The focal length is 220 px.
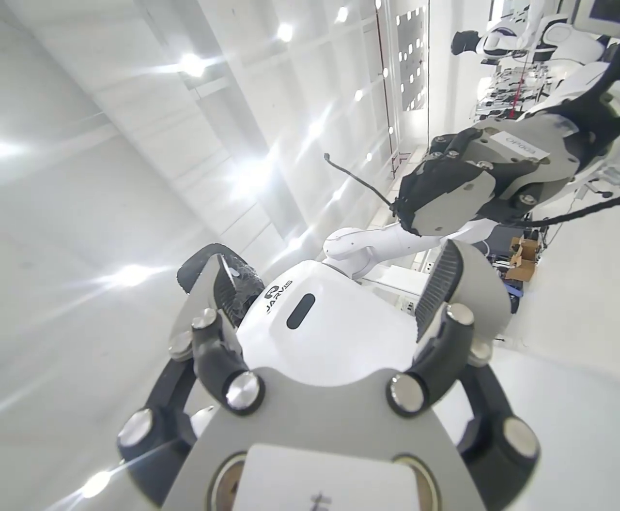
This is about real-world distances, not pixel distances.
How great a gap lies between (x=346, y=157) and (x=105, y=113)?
4908mm

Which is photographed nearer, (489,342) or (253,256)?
(489,342)

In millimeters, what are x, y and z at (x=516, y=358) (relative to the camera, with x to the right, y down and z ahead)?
(235, 150, 271)

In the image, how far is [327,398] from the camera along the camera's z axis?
0.188ft

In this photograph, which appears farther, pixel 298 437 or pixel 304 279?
pixel 304 279

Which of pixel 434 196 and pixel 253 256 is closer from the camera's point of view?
pixel 434 196

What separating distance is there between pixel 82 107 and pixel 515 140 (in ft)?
14.905

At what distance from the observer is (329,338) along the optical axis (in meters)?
0.341

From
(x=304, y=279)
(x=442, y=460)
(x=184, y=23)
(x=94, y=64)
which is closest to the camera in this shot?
(x=442, y=460)

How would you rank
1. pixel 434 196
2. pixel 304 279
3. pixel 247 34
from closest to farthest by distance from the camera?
pixel 434 196 → pixel 304 279 → pixel 247 34

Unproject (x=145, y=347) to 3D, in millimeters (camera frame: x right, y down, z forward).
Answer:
(-3245, 1913, 3818)

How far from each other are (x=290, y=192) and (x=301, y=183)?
376 millimetres

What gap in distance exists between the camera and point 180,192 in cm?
369.0

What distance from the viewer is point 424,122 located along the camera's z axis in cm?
697.2

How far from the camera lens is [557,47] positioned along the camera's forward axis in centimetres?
187.4

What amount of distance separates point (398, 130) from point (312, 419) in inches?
341.06

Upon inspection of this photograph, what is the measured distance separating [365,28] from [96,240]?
744.4 cm

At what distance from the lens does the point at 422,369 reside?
0.218 ft

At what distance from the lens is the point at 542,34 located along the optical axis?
1862 millimetres

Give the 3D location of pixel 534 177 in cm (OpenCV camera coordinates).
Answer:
(13.1, -3.9, 13.8)

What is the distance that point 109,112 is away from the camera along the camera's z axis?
9.590 ft

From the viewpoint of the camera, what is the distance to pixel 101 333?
3365mm

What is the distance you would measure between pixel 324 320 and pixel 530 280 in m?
4.835
